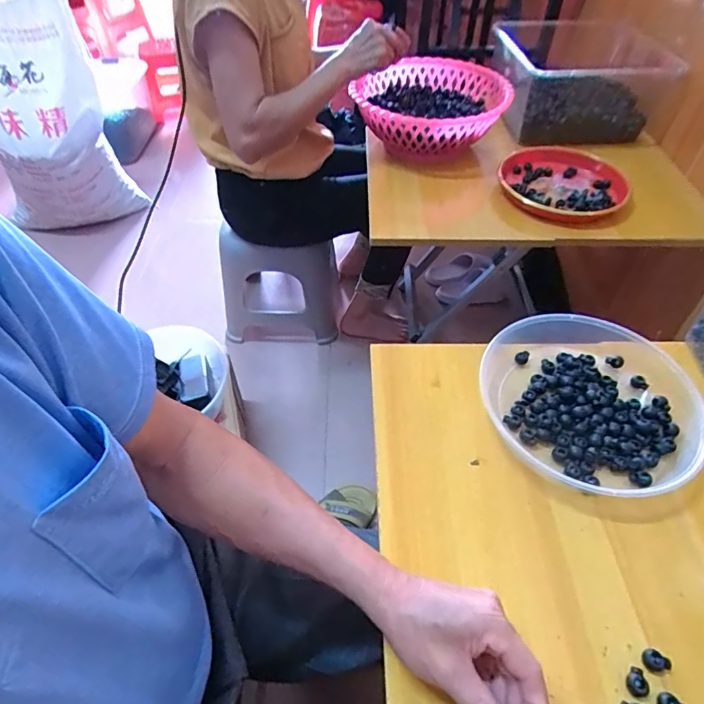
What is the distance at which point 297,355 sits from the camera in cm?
129.6

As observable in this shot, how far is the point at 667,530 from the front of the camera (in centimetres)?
45.0

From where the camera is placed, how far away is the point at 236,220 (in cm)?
107.7

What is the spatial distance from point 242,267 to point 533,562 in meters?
0.939

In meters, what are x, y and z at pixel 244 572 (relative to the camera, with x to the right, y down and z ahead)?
(-0.113, 0.231, 0.485)

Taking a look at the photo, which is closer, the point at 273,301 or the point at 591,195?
the point at 591,195

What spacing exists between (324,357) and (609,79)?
0.881 metres

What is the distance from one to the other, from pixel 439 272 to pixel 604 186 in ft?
2.302

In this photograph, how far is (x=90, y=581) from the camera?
27.0cm

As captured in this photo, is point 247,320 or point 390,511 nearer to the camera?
point 390,511

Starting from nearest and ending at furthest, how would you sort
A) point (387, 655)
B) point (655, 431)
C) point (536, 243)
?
point (387, 655) < point (655, 431) < point (536, 243)

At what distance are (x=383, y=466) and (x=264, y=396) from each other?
0.891m

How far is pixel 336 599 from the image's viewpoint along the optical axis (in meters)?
0.465

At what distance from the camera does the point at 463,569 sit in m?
0.431

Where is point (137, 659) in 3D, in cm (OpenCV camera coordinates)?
(-14.1, 20.3, 30.3)

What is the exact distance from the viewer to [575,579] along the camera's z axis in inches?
16.51

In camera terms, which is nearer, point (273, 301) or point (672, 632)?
point (672, 632)

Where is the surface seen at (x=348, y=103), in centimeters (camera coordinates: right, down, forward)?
(-1.0, -73.5, 137.9)

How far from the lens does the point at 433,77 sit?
1.066 m

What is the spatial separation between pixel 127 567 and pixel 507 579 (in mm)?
319

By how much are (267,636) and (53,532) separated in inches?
12.78

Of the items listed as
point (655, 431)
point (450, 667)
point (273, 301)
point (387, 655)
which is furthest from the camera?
point (273, 301)

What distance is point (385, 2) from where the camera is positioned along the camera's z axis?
2375 millimetres
